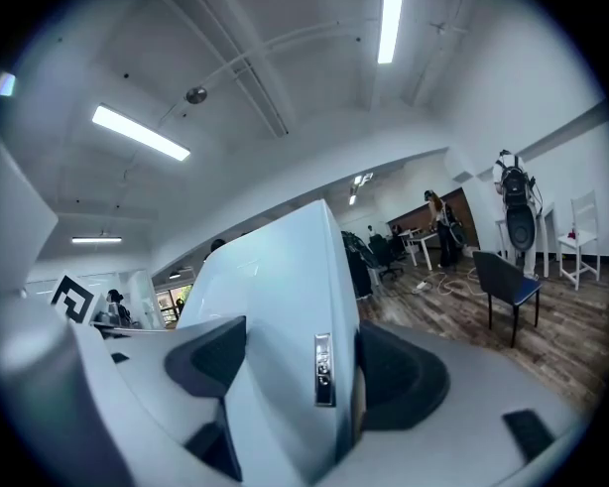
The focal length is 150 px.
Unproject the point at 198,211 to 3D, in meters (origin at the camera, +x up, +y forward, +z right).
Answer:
(0.725, 2.928, -2.382)

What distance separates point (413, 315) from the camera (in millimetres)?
1648

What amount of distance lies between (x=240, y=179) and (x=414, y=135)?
3414mm

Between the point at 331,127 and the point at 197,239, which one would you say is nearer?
the point at 331,127

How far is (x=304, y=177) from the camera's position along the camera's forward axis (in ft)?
8.018

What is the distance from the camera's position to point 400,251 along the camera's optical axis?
18.462 ft

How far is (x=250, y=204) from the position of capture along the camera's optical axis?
2.652 metres

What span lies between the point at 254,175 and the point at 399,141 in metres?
2.738

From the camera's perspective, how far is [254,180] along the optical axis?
264.8 cm

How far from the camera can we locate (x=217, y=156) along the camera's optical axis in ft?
8.753

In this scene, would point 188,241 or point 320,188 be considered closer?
point 320,188

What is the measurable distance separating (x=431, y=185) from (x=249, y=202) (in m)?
4.462

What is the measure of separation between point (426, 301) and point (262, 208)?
310.1cm

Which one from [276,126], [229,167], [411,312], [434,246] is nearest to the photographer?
[411,312]

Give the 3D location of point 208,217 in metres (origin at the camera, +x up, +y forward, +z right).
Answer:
(0.559, 2.863, -2.050)

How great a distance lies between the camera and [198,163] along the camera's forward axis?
2604mm

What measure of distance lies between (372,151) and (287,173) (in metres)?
1.535

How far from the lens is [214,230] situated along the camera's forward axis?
9.242 ft

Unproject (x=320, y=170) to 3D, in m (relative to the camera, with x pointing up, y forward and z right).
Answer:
(1.247, 2.388, 0.279)

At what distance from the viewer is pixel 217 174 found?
2814 millimetres

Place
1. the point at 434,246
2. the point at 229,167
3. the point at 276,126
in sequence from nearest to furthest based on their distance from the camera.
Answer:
the point at 276,126
the point at 229,167
the point at 434,246

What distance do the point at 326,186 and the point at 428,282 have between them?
8.578ft

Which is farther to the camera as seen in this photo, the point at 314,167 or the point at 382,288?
the point at 382,288
